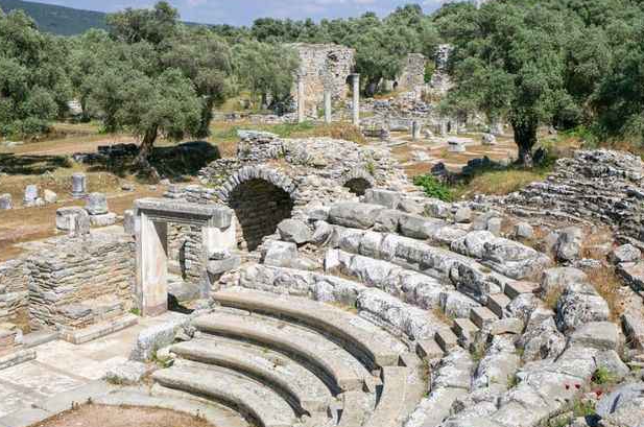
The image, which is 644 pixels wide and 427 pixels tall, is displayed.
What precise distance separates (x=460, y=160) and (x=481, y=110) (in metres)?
9.09

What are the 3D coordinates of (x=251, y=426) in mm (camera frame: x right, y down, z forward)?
(-1058, 3172, 10201)

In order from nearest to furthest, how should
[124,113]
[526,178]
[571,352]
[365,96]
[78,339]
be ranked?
[571,352] → [78,339] → [526,178] → [124,113] → [365,96]

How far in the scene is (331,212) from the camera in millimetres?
13337

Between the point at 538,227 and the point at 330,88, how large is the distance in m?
50.4

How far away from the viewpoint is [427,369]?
8886 mm

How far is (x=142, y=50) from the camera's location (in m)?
37.2

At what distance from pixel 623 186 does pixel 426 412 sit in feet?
21.2

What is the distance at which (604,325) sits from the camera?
7.40 metres

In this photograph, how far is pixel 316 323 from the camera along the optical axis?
36.1 ft

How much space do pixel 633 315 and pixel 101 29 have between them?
70.4 meters

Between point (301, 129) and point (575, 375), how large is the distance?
79.5 ft

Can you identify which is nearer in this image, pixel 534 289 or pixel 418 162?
pixel 534 289

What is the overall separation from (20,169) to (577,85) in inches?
1078

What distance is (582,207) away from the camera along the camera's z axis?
1163cm

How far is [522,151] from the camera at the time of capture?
28034 millimetres

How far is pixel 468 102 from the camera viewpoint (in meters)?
26.3

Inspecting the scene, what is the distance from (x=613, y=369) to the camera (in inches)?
261

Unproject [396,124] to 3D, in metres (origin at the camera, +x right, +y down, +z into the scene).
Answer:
(5.38, -6.44, 49.26)

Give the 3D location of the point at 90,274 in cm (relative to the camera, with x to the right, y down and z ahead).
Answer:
(-507, 132, 1493)

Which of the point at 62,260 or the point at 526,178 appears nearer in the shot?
the point at 62,260

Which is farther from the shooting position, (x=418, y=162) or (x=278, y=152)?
(x=418, y=162)

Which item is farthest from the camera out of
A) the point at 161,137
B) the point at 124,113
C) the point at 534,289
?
the point at 161,137
